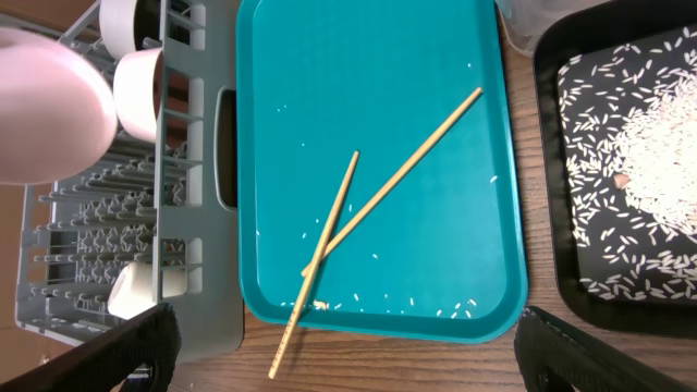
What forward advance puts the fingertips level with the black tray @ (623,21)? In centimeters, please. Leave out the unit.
16.5
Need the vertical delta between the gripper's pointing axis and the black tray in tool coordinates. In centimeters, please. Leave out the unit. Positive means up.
+7.8
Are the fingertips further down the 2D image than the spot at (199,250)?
yes
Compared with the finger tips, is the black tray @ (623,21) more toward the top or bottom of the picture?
top
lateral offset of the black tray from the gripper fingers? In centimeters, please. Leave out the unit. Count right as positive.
+16.6
